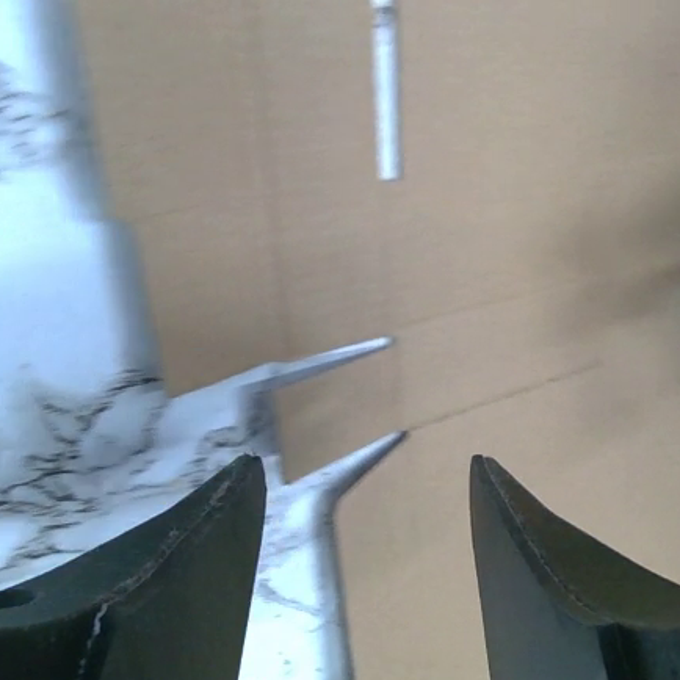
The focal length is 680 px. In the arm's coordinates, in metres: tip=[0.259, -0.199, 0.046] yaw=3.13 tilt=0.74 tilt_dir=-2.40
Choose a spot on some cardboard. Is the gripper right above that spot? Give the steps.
Cardboard: pixel (569, 270)
Going straight down, the gripper lands at: (295, 415)
Gap right in the picture ≈ 0.095 m
Gap up in the picture ≈ 0.026 m
Picture right, in the arm's axes = (cos(yaw), sin(yaw)) = (cos(3.13), sin(3.13)) = (-1.000, 0.012)
Picture up, in the arm's axes = (-sin(yaw), cos(yaw)) = (-0.012, -1.000)
Move = gap right * picture right + gap up * picture up = 0.095 * (-1.000, 0.012) + 0.026 * (-0.012, -1.000) = (-0.095, -0.025) m
New position = tip + move = (0.259, -0.199) + (-0.095, -0.025) = (0.164, -0.224) m
Distance to move = sqrt((-0.095)^2 + (-0.025)^2) = 0.098 m
Lined up (within 0.02 m)? 0.098 >= 0.02, so no
